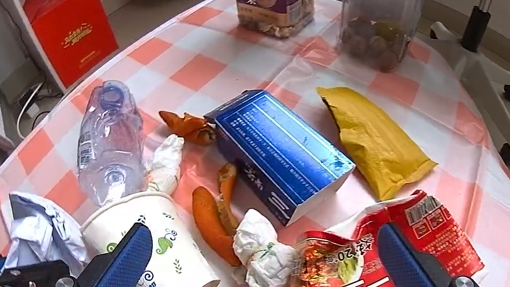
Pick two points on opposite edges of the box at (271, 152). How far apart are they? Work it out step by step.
Physical size ~ 7.0 cm
Edges: (242, 178), (306, 123)
Size in the image = sqrt((306 - 242)**2 + (178 - 123)**2) = 84 px
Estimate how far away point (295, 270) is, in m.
0.154
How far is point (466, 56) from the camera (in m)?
0.525
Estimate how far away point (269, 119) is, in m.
0.233
